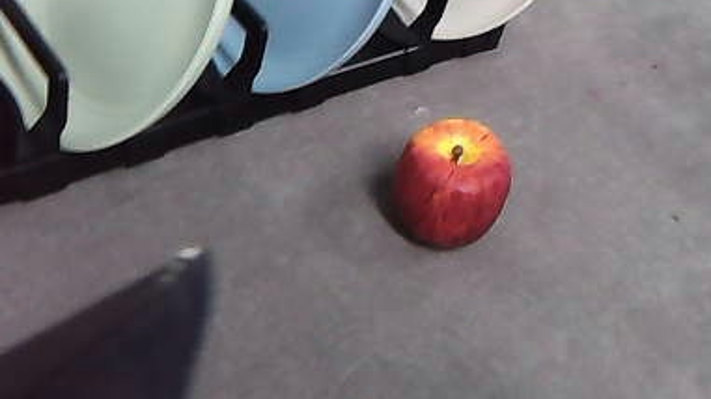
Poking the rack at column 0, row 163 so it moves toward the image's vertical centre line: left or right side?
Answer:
left
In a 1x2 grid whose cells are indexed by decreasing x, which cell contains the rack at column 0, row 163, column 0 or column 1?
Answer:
column 1
